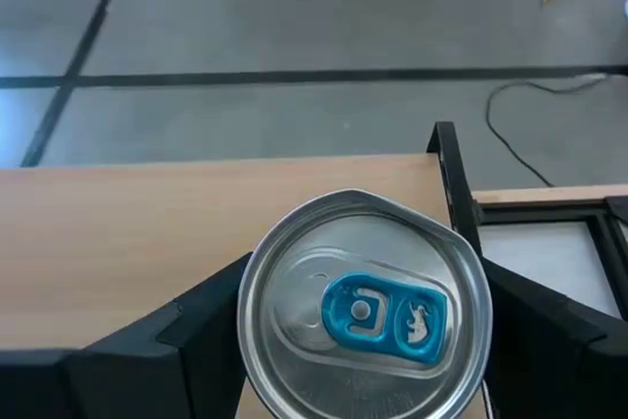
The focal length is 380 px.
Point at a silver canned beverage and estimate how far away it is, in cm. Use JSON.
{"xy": [364, 310], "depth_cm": 8.3}
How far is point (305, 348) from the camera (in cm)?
8.2
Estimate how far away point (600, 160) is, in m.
1.40
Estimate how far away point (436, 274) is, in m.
0.09
